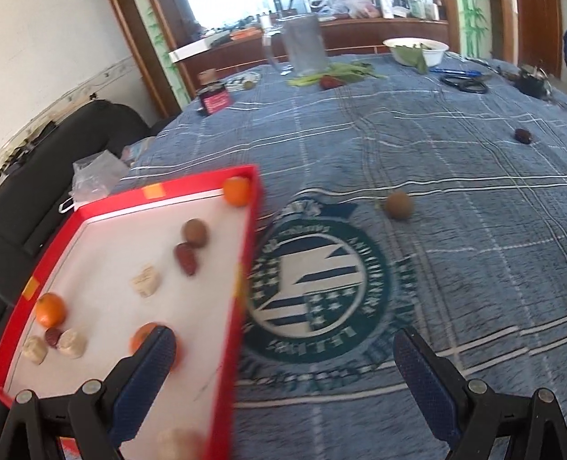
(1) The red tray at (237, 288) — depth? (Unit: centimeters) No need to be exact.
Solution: 16 cm
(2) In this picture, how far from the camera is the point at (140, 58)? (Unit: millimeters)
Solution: 1119 mm
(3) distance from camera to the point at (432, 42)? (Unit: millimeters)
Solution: 480 mm
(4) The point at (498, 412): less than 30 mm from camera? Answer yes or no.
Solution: no
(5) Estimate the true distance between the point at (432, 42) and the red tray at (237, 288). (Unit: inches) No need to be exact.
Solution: 27 in
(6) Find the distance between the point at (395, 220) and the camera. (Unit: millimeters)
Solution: 203 mm
